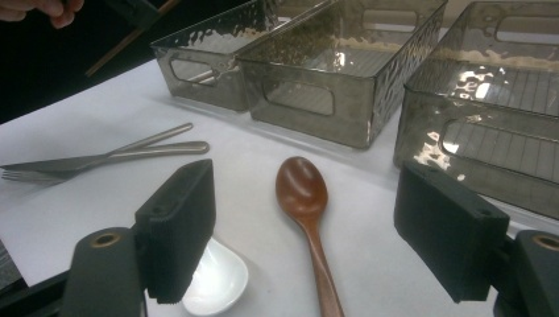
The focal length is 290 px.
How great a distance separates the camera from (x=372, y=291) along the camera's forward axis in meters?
0.178

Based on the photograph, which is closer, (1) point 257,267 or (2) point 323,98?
(1) point 257,267

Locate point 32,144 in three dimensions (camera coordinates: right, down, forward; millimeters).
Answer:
(-323, -18, 373)

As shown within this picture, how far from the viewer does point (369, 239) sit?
0.206 metres

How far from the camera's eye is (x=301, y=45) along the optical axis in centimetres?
42.1

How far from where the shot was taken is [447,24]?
1.323 ft

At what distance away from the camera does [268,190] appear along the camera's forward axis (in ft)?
0.843

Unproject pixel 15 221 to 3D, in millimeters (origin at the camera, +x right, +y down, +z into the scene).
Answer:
(-247, 59, 267)

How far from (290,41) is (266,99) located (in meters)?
0.131

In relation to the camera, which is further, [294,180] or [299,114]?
[299,114]

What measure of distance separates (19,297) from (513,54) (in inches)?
19.13

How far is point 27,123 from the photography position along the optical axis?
1.381 feet

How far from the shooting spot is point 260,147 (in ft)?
1.009

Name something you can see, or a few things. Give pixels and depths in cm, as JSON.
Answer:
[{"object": "wooden spoon", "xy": [303, 192], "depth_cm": 22.5}, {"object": "white spoon", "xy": [215, 280], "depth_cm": 19.4}]

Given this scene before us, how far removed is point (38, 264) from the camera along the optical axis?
0.740 ft

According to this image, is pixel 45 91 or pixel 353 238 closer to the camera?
pixel 353 238

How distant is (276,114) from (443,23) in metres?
0.290

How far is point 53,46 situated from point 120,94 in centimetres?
20.4
